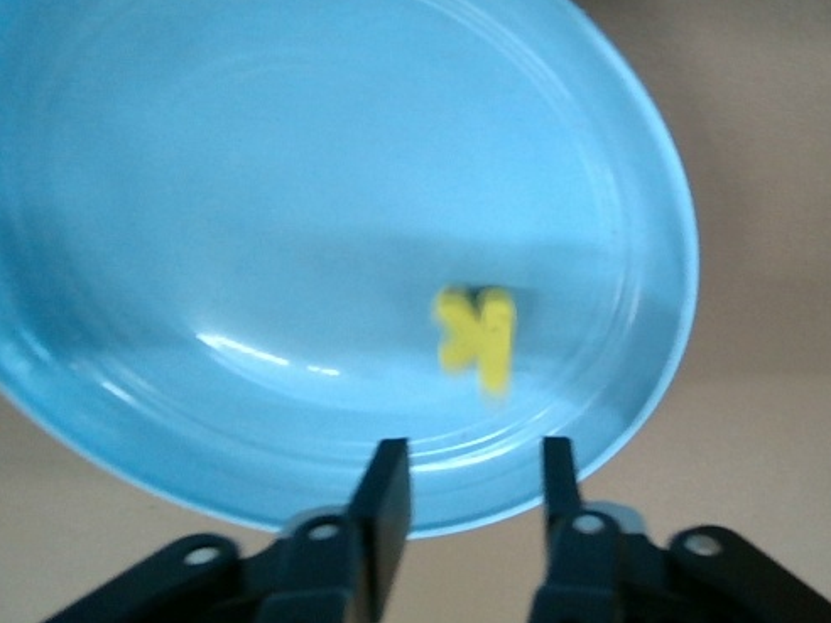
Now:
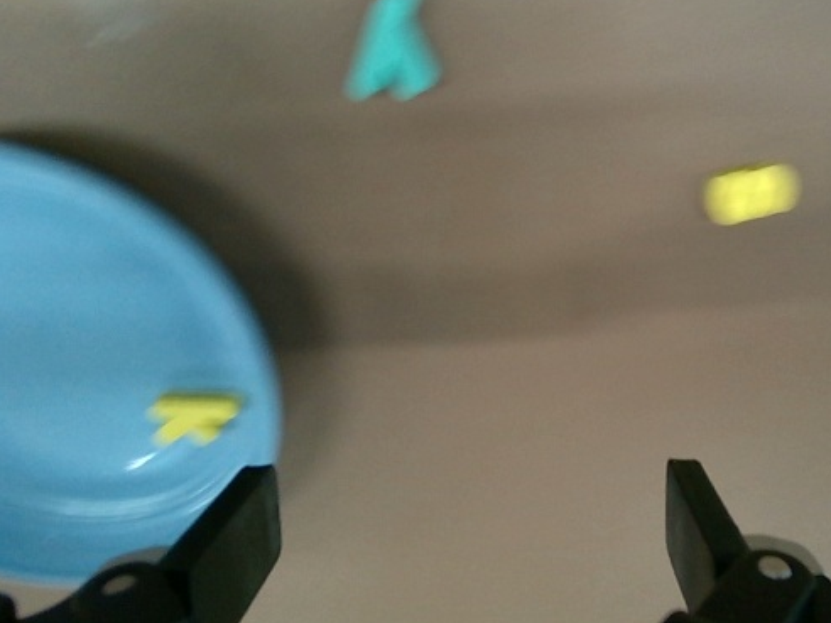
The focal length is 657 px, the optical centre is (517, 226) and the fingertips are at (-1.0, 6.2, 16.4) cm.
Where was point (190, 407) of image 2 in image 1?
[474, 322]
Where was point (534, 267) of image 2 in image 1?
out of view
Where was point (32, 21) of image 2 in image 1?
out of view
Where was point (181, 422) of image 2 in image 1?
[465, 343]
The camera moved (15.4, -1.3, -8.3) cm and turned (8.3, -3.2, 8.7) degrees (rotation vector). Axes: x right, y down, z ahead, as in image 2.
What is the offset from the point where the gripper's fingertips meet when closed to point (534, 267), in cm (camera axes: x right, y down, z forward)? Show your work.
Match in image 1: out of view, so can't triangulate
Depth ≈ 25.0 cm
Right of the camera = (x − centre x) × depth / focal length = (534 − 517) × 25.0 / 657 = 0.6 cm
Down from the camera = (y − centre y) × depth / focal length = (267 − 226) × 25.0 / 657 = 1.6 cm
From the fingertips = (right, down, depth) − fingertips = (0.6, 1.6, 25.0) − (-1.0, 6.2, 16.4) = (1.6, -4.6, 8.6) cm
Between the fingers? no
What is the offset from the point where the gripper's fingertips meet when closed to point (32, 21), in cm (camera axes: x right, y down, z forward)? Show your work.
Match in image 1: out of view, so can't triangulate
Depth ≈ 21.7 cm
Right of the camera ≈ -16.2 cm
Down from the camera ≈ -6.9 cm
From the fingertips = (right, down, depth) − fingertips = (-16.2, -6.9, 21.7) − (-1.0, 6.2, 16.4) = (-15.2, -13.1, 5.3) cm
Between the fingers? no
